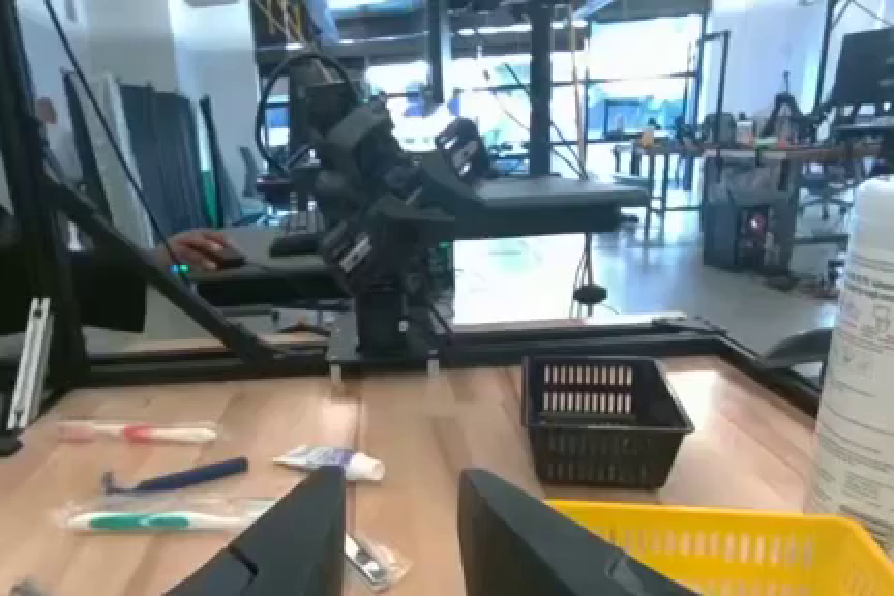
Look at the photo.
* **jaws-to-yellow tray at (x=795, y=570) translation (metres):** right 0.213, down 0.153, forward 0.184
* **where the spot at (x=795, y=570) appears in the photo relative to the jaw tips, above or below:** below
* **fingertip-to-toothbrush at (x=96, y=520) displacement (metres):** left 0.193, down 0.208, forward 0.315
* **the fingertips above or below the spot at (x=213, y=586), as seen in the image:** above
